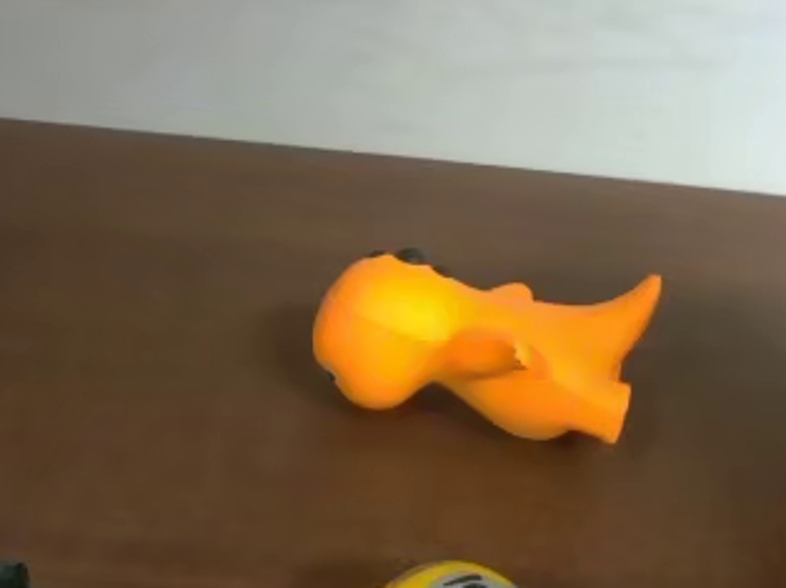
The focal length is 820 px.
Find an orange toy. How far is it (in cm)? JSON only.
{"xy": [524, 356], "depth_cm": 32.5}
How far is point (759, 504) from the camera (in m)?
0.345
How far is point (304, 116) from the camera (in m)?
0.605
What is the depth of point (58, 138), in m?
0.588
